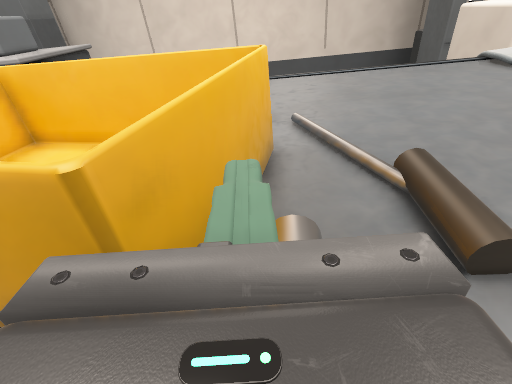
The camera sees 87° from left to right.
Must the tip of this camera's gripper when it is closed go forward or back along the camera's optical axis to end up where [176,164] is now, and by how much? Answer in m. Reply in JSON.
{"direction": "forward", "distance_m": 0.022}

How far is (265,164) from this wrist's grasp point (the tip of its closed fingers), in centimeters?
29.2

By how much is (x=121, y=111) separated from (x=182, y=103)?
438mm

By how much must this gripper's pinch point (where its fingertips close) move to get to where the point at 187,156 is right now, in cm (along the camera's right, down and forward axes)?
(-4.3, -1.5, 3.6)

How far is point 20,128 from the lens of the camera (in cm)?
62.6

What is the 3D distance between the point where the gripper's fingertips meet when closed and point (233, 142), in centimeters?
13.8

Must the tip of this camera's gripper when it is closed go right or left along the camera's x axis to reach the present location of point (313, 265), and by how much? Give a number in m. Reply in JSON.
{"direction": "right", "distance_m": 0.022}

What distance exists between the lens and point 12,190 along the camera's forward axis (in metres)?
0.123

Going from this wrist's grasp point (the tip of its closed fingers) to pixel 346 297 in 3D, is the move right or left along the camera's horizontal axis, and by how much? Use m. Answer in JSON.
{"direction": "right", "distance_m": 0.028}

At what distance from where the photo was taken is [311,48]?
4.077m

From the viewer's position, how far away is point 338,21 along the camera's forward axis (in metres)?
3.869

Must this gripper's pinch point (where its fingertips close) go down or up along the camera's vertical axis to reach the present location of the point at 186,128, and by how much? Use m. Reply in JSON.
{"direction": "up", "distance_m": 0.035}

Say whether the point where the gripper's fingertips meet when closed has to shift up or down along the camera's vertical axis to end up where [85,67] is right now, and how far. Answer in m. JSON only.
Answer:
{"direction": "up", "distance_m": 0.226}

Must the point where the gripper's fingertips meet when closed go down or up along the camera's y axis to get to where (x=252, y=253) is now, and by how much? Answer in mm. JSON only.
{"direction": "down", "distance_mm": 28}

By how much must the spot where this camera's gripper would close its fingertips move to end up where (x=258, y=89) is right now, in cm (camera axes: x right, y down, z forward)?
(1.1, -13.4, 21.9)

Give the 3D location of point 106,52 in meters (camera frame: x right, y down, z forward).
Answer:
(-2.354, -2.196, 4.249)

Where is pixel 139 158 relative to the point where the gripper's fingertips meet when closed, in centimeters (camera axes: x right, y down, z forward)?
(-5.7, -0.8, -1.5)

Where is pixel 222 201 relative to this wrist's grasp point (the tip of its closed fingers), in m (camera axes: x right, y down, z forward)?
(-0.008, 0.015, -0.043)

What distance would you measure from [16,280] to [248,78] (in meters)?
0.293

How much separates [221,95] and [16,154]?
0.621m
